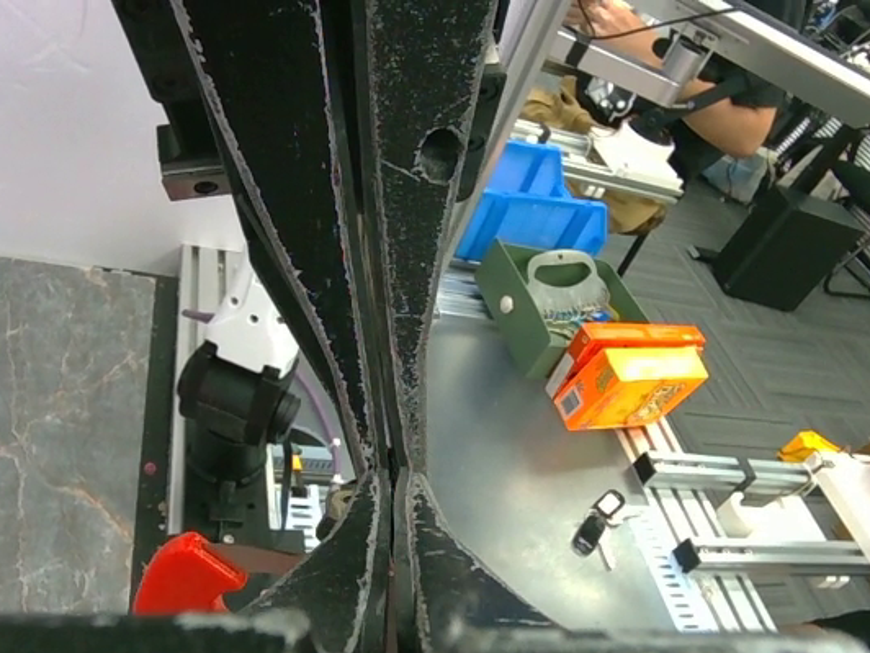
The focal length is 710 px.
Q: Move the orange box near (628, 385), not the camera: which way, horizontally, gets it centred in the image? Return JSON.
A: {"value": "left"}
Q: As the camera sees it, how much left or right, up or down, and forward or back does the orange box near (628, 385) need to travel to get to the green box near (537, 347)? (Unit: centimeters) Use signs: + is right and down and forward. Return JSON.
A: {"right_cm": -8.5, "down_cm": -4.5, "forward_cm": 6.9}
